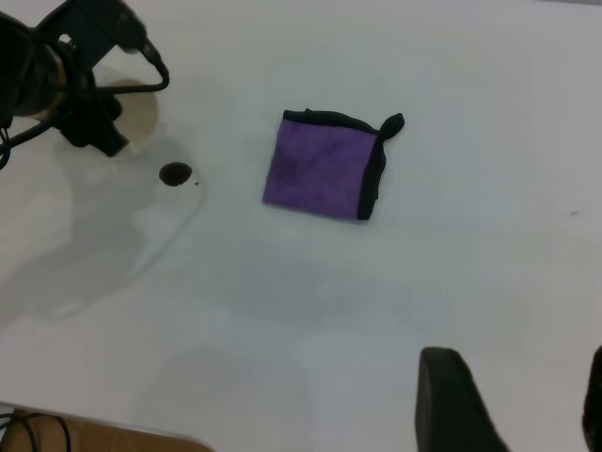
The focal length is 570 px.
how wide the stain at pixel (174, 173) is in cm?
To fit around the stain at pixel (174, 173), the fingers should spread 3.4 cm.
